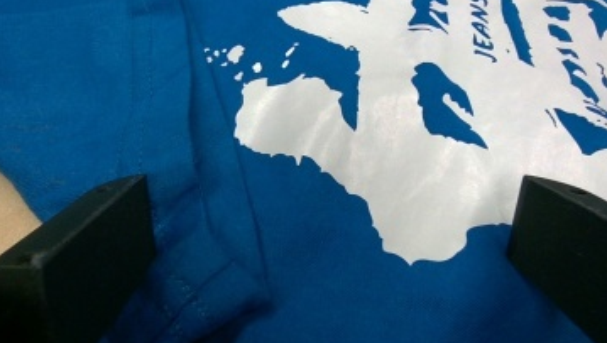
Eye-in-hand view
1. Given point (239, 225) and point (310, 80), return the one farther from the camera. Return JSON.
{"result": "point (310, 80)"}
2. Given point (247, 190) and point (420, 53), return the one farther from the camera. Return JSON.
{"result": "point (420, 53)"}
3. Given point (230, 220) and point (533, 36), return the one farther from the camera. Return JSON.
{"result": "point (533, 36)"}
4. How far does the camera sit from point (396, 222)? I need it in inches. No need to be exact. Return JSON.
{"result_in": 4}
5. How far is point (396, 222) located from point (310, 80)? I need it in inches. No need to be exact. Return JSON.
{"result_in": 2}
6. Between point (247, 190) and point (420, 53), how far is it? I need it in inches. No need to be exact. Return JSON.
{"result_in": 3}
